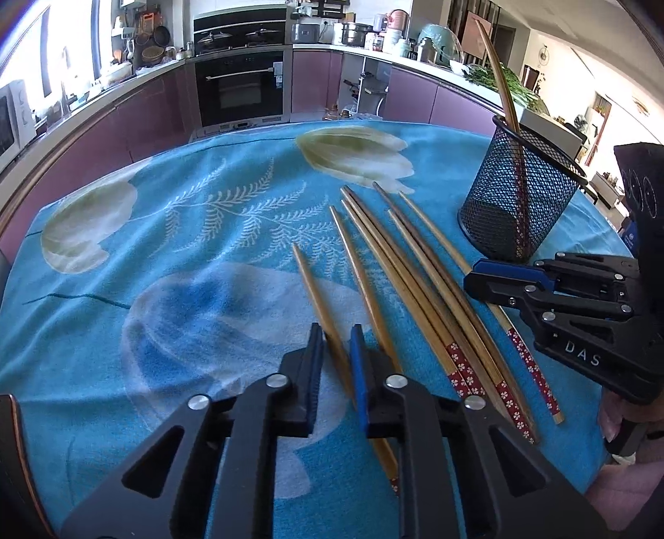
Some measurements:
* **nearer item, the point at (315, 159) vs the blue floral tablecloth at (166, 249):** The blue floral tablecloth at (166, 249)
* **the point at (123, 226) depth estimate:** 172mm
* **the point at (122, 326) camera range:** 121mm
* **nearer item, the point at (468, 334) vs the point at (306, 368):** The point at (306, 368)
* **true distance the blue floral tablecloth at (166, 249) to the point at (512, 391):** 253mm
